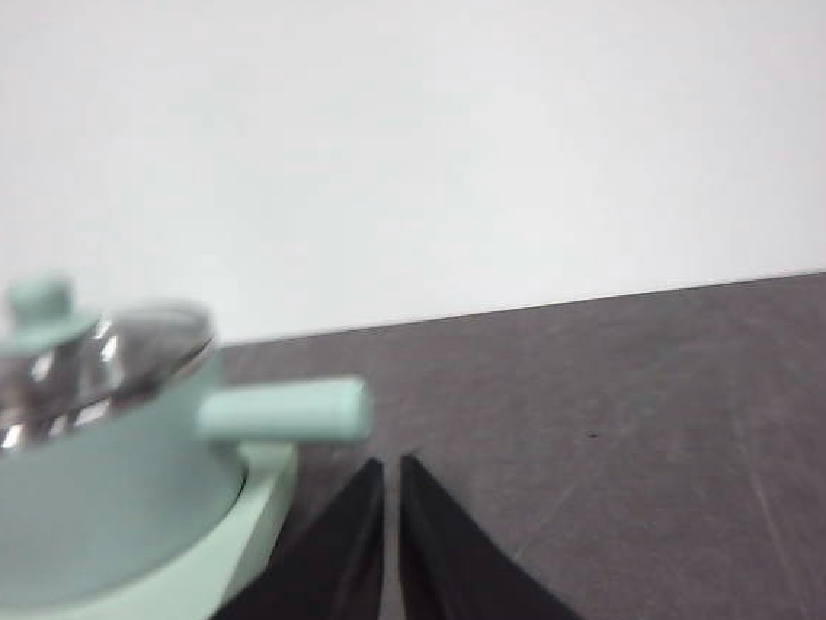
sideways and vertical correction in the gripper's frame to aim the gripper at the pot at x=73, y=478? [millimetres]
The alignment correction needed for the pot at x=73, y=478 in gripper coordinates is 138 millimetres to the left and 95 millimetres down.

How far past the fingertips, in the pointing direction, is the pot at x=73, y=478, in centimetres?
Still 13.9 centimetres.

